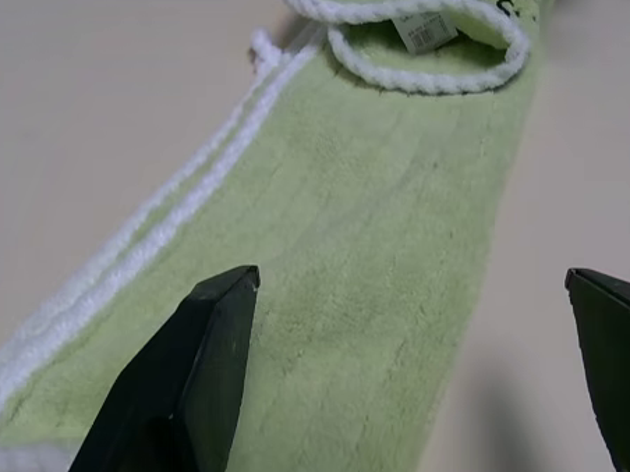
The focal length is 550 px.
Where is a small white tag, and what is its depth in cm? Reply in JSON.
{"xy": [424, 32], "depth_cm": 26.0}
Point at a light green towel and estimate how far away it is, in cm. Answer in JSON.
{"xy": [356, 188], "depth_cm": 20.3}
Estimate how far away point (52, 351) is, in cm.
15.9
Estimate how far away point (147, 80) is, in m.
0.266
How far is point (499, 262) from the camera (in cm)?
18.7
